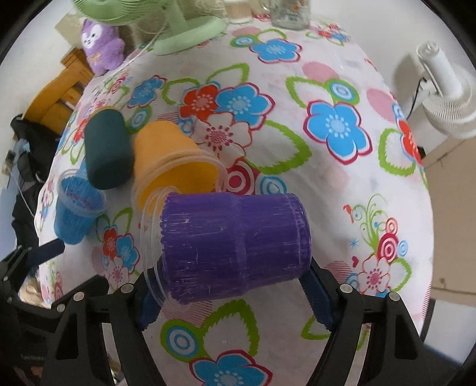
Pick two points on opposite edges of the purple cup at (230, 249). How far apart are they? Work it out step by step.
Physical size ≈ 5.3 cm
Opposite edges: (229, 192), (231, 297)
Size in the image = √((231 − 229)² + (297 − 192)²) = 105 px
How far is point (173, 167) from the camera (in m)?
0.116
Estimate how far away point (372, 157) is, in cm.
15.1
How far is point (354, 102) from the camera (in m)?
0.168
